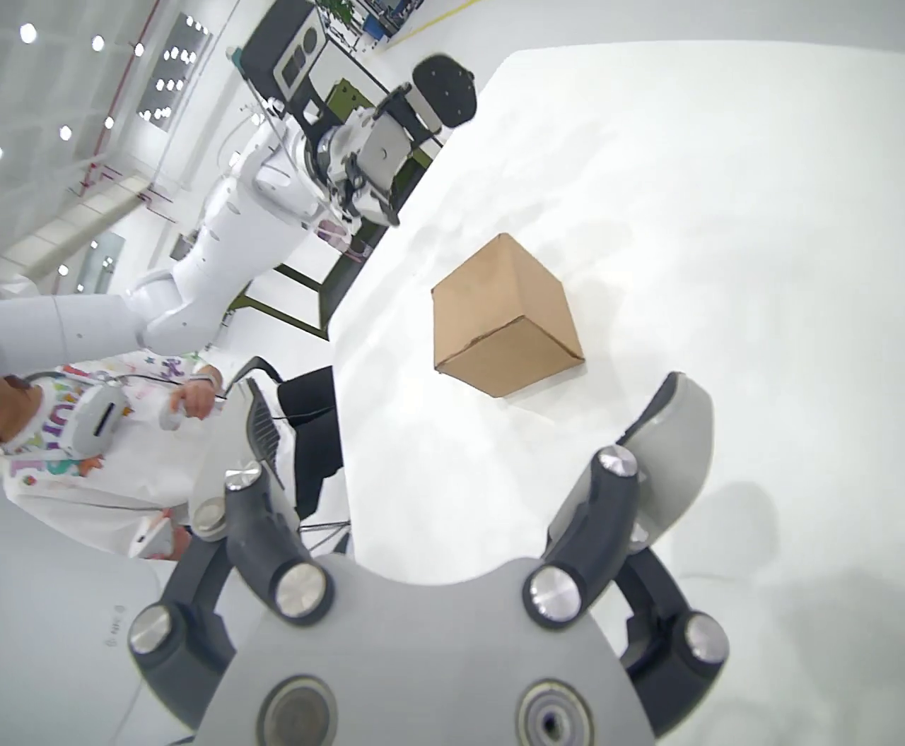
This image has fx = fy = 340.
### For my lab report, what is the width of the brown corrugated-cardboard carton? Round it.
11 cm

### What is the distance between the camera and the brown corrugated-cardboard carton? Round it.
22 cm

